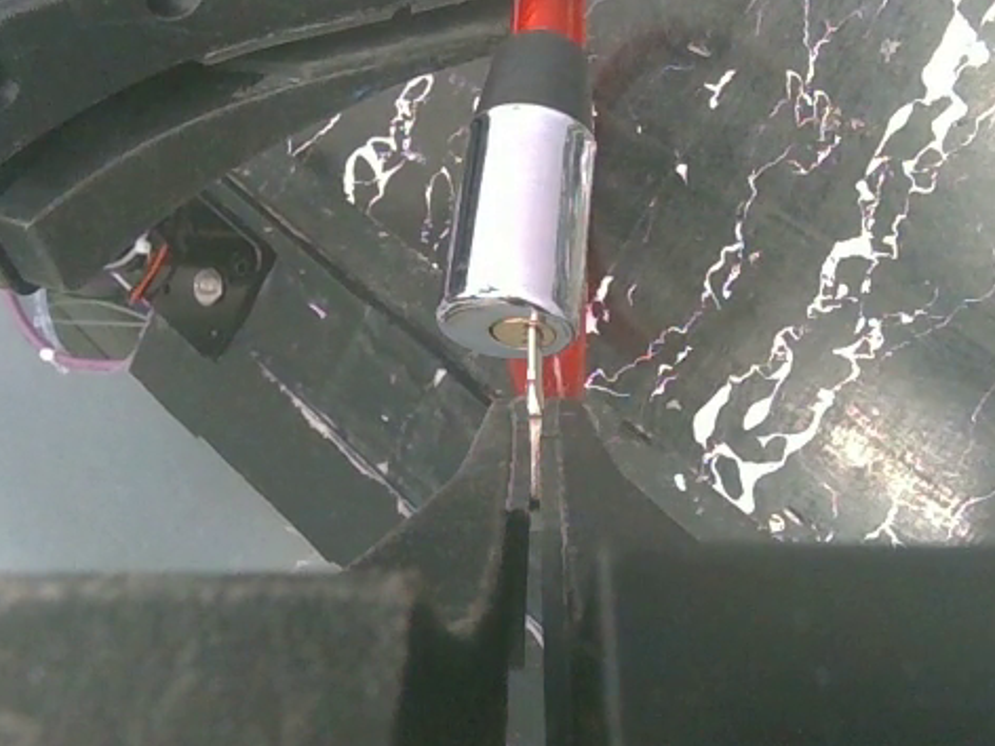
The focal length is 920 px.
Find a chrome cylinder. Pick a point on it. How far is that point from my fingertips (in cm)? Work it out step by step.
Where the fingertips would meet: at (505, 408), depth ≈ 14.9 cm
Chrome cylinder: at (530, 159), depth ≈ 15.9 cm
Ahead = object depth - fingertip depth = 15.9 - 14.9 = 1.0 cm
Right of the fingertips ≈ 0.4 cm
Down from the fingertips ≈ -4.2 cm
Total distance = sqrt(ahead^2 + right^2 + down^2) = sqrt(1.0^2 + 0.4^2 + (-4.2)^2) = 4.3 cm
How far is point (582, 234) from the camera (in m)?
0.161
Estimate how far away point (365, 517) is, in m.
0.437
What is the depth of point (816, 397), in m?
0.341
